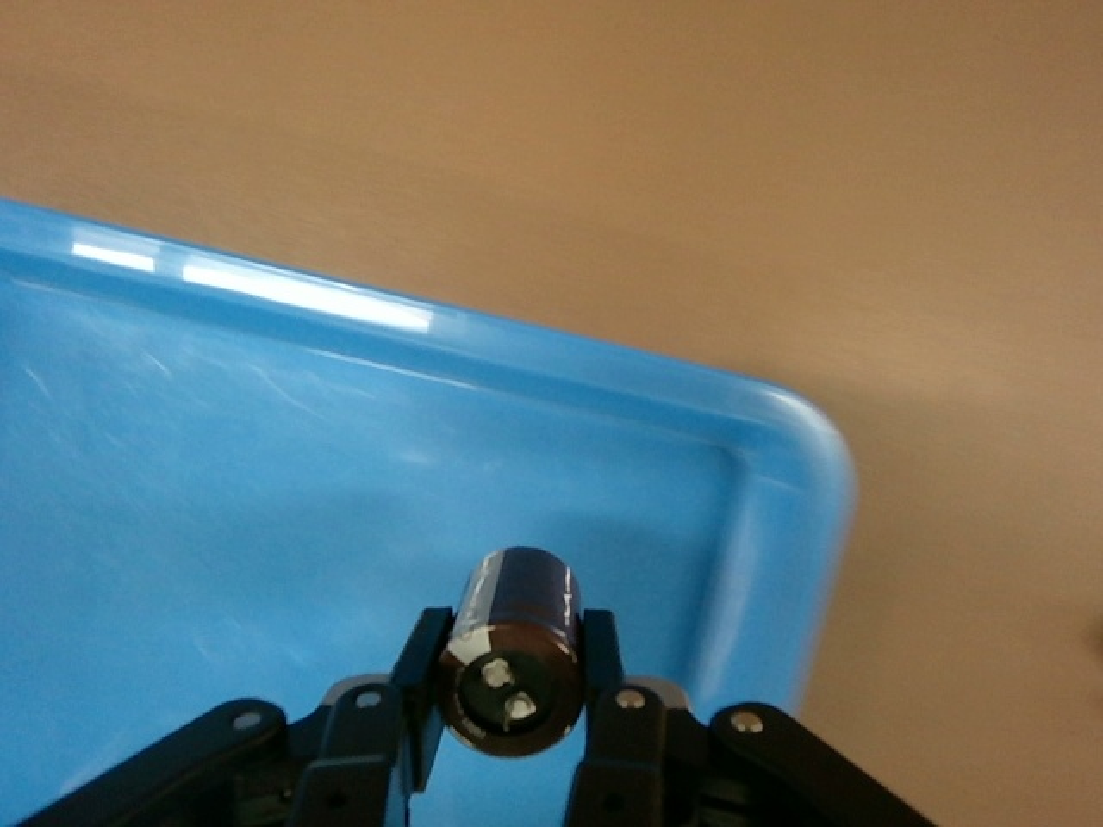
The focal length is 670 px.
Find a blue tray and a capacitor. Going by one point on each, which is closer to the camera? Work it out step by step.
Blue tray: at (262, 460), depth: about 23.2 cm
Capacitor: at (510, 667), depth: about 13.3 cm
Compare the depths: 13.3 < 23.2
Closer: capacitor
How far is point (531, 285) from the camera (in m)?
0.233
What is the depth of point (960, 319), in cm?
24.6
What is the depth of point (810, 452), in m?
0.216
